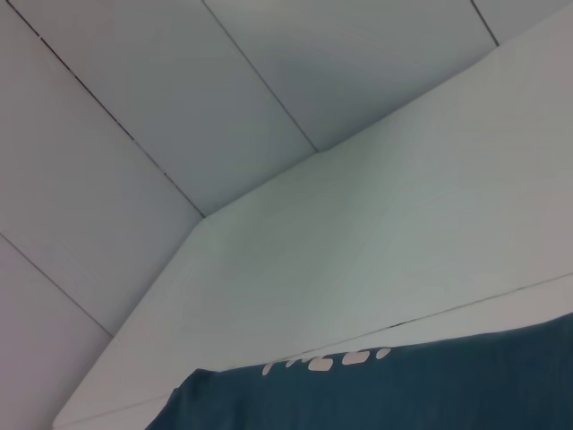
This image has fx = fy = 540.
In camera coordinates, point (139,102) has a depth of 120.6 cm.
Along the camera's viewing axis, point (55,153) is 113.5 cm out.
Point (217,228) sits 118.7 cm from the camera.
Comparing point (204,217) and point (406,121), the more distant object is point (204,217).
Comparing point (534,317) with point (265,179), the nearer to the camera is point (534,317).
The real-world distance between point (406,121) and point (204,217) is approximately 62.1 cm.
